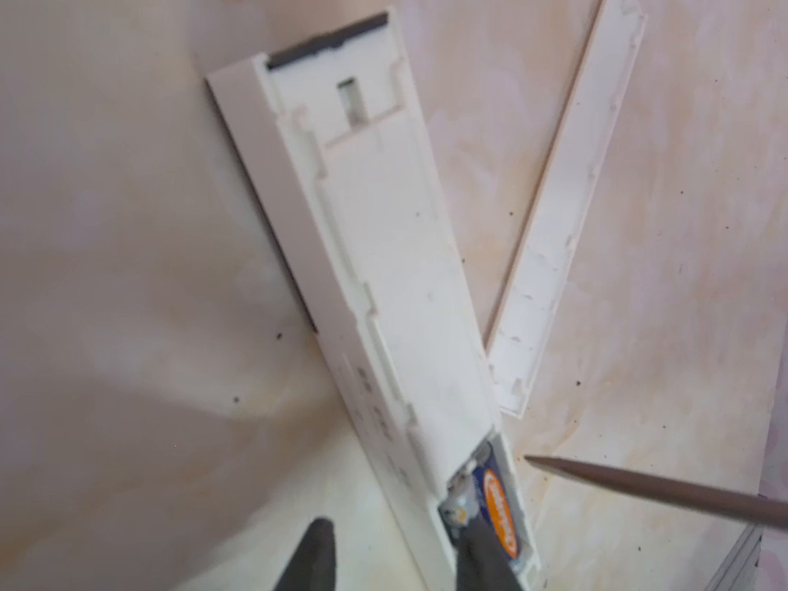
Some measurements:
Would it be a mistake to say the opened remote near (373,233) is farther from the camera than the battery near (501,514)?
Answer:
Yes.
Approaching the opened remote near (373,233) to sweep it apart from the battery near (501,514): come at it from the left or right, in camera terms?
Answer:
Right.
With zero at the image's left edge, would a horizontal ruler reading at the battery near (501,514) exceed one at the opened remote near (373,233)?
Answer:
Yes.
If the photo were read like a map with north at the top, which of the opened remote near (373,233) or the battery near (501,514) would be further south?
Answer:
The battery.
